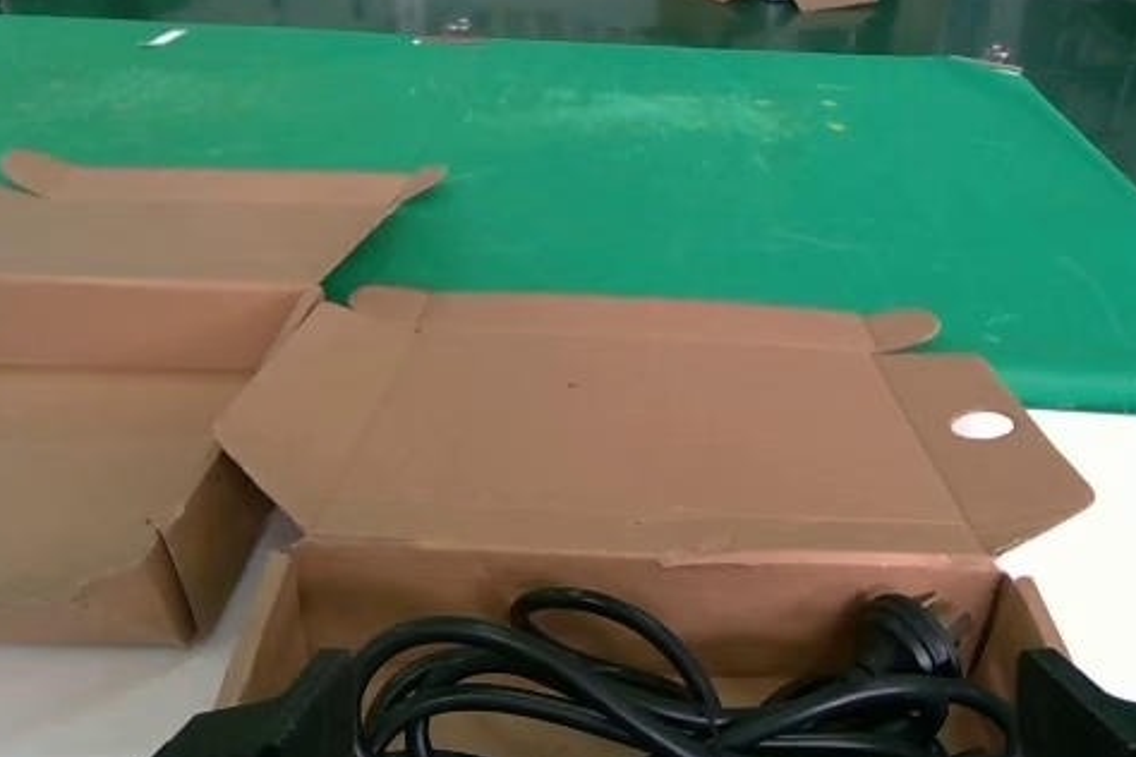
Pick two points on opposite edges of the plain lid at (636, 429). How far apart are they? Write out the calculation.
Physical size ≈ 32.0 cm
Edge pixels: (229, 411), (1053, 449)
Size in pixels = sqrt((1053 - 229)^2 + (449 - 411)^2) = 825 px
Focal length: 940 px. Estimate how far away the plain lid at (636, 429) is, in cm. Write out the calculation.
Depth = focal length * physical size / size in pixels = 940 * 32.0 / 825 = 36.5 cm
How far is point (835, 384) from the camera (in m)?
0.431
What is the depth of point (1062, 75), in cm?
288.0
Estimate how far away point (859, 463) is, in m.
0.369
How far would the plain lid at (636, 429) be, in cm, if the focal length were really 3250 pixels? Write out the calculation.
Depth = focal length * physical size / size in pixels = 3250 * 32.0 / 825 = 126.1 cm
